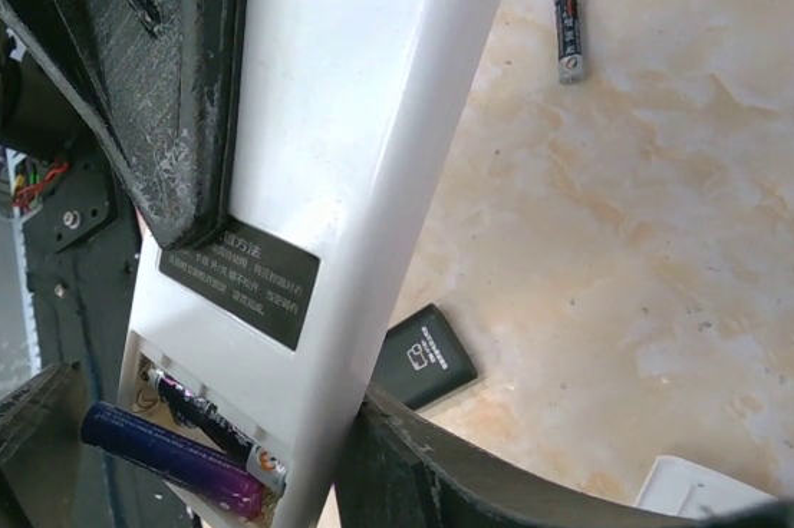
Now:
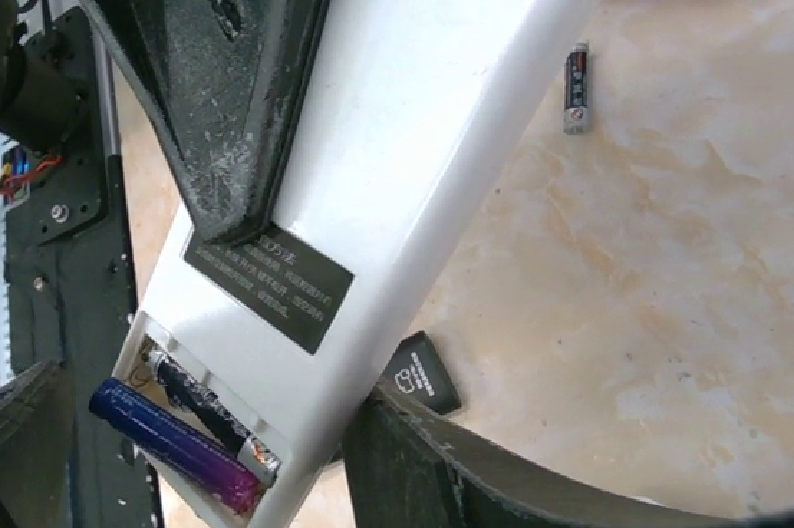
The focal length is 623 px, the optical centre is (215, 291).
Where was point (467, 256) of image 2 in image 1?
[471, 222]
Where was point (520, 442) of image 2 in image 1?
[540, 408]
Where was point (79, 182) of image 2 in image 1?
[87, 187]
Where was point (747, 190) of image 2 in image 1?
[759, 122]
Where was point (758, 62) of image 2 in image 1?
out of view
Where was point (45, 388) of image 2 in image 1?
on the gripper
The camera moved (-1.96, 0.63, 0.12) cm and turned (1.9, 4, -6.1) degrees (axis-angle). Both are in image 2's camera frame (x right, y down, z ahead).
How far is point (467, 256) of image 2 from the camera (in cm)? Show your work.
In image 1: (471, 222)
Lens distortion: small
Corrected for the turn = (471, 222) rotated by (-1.9, -4, 6.1) degrees = (426, 269)
Disparity in x = 426 − 467 = -41 px
Pixels from centre = 426 − 215 = 211 px
Depth = (focal length × move right − pixels from centre × move ahead) ÷ disparity = (623 × (-1.96) − 211 × 0.12) ÷ (-41) = (-1221.08 − 25.32) ÷ (-41) = -1246.4 ÷ (-41) = 30.4 cm
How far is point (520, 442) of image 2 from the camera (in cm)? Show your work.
In image 1: (540, 408)
Lens distortion: small
Corrected for the turn = (540, 408) rotated by (-1.9, -4, 6.1) degrees = (474, 456)
Disparity in x = 474 − 520 = -46 px
Pixels from centre = 474 − 215 = 259 px
Depth = (focal length × move right − pixels from centre × move ahead) ÷ disparity = (623 × (-1.96) − 259 × 0.12) ÷ (-46) = (-1221.08 − 31.08) ÷ (-46) = -1252.16 ÷ (-46) = 27.2 cm
